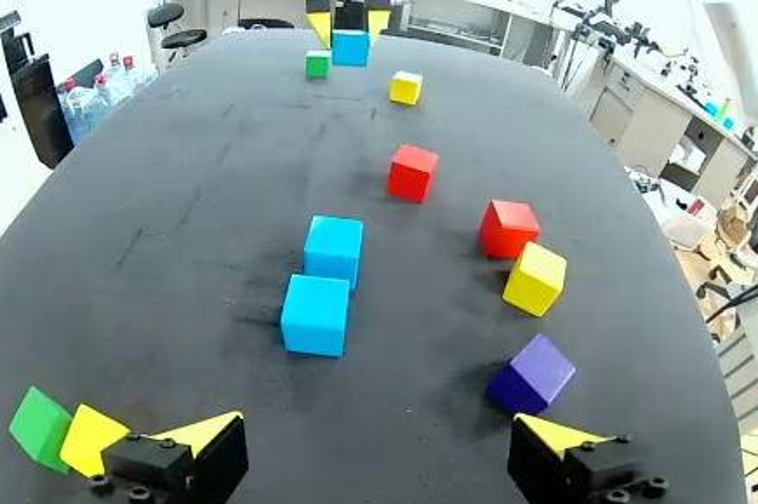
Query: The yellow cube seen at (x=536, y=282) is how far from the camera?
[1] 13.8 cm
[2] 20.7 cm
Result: [2]
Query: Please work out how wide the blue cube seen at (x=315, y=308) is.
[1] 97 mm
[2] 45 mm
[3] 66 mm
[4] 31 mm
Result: [4]
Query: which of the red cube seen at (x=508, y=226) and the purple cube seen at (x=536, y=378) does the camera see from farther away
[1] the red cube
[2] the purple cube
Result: [1]
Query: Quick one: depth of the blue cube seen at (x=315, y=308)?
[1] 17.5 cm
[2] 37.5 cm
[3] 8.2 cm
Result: [1]
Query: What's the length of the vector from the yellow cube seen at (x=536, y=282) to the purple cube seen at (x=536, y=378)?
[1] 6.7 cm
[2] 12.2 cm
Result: [1]
